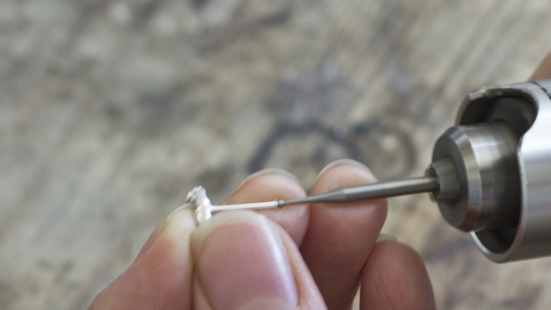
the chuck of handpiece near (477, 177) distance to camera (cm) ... 20
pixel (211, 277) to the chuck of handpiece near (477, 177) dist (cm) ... 4
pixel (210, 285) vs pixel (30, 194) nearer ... pixel (210, 285)
